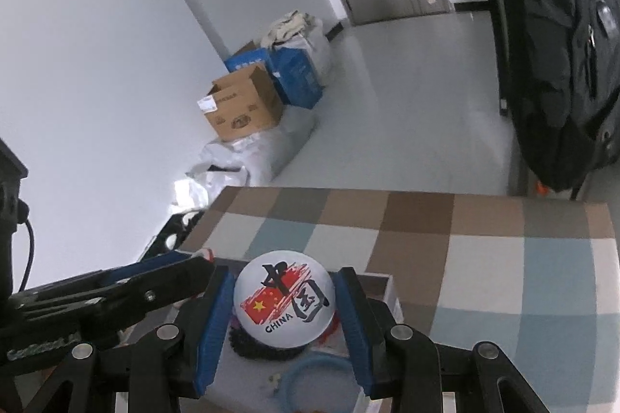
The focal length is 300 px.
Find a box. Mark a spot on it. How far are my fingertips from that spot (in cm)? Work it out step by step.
Where the fingertips would meet: at (289, 279), depth ≈ 12.9 cm
Box: at (241, 104), depth ≈ 106.3 cm
Forward = object depth - fingertip depth = 106.3 - 12.9 = 93.4 cm
Right of the fingertips ≈ -16.7 cm
Down from the fingertips ≈ -38.1 cm
Total distance = √(forward² + right² + down²) = √(93.4² + (-16.7)² + (-38.1)²) = 102.2 cm
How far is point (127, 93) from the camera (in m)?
0.92
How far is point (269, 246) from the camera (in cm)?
29.1
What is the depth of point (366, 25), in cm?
203.0
